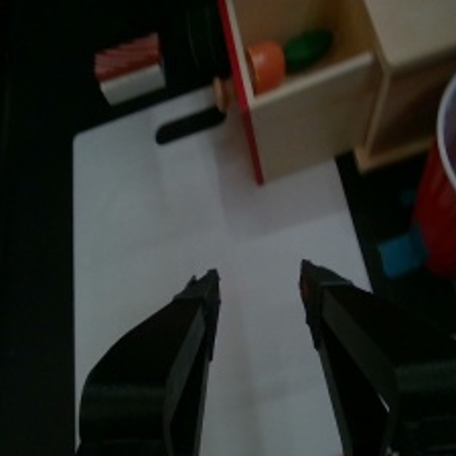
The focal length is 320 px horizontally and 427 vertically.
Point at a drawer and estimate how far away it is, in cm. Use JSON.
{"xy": [321, 112], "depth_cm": 25.2}
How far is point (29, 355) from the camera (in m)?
0.303
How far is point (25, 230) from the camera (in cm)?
34.8
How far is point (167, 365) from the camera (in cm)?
7.7
